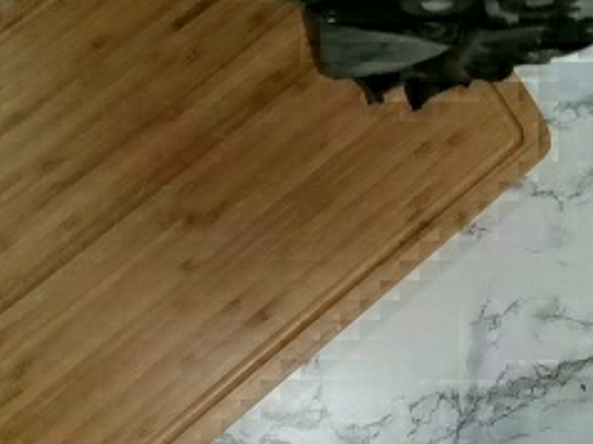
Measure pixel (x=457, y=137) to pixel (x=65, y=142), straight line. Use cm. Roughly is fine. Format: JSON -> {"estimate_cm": 24}
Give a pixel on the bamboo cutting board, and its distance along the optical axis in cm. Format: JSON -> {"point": [135, 241], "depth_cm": 45}
